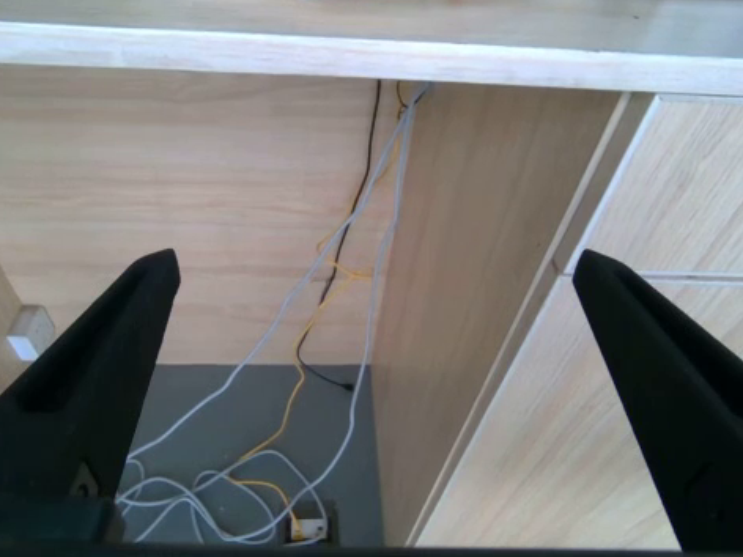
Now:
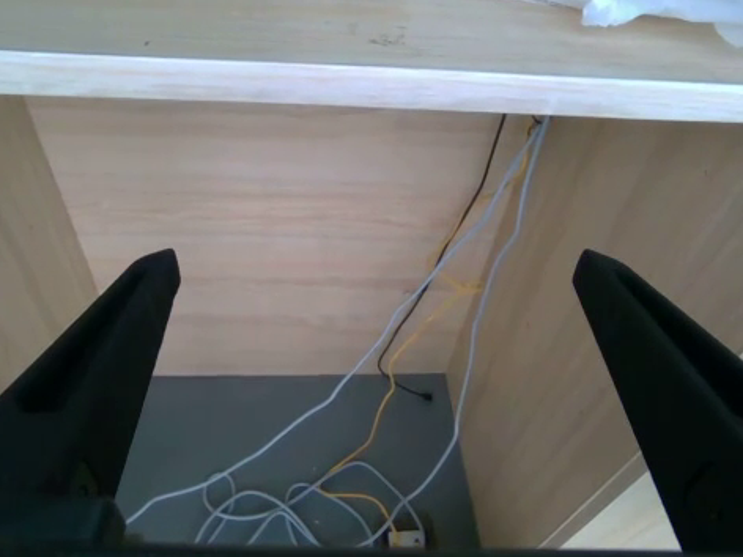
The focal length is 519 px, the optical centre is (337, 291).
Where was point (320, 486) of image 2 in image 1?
[228, 474]
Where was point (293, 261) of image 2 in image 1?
[194, 248]
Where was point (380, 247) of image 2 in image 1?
[278, 235]
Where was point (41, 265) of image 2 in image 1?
out of view
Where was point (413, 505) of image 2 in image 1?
[318, 494]
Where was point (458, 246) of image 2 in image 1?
[354, 234]
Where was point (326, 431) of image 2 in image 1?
[241, 420]
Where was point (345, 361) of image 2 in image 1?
[266, 350]
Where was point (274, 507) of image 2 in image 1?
[179, 493]
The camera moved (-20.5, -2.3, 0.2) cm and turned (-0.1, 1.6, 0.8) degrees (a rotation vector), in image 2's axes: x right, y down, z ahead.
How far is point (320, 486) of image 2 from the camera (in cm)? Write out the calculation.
Same point in image 1: (228, 474)
Lens distortion: small
Without the rotation = (228, 474) rotated by (0.1, -1.6, -0.8) degrees = (215, 476)
Parallax in x = 215 - 320 = -105 px
Pixels from centre = 215 - 337 = -122 px
Depth = (focal length × move right - pixels from centre × move ahead) / parallax = (519 × (-20.5) - (-122) × 0.2) / (-105) = (-10639.5 - (-24.4)) / (-105) = -10615.1 / (-105) = 101.1 cm
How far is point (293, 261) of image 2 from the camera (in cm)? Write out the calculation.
Same point in image 1: (194, 248)
Lens distortion: small
Without the rotation = (194, 248) rotated by (0.1, -1.6, -0.8) degrees = (178, 249)
Parallax in x = 178 - 293 = -115 px
Pixels from centre = 178 - 337 = -159 px
Depth = (focal length × move right - pixels from centre × move ahead) / parallax = (519 × (-20.5) - (-159) × 0.2) / (-115) = (-10639.5 - (-31.8)) / (-115) = -10607.7 / (-115) = 92.2 cm
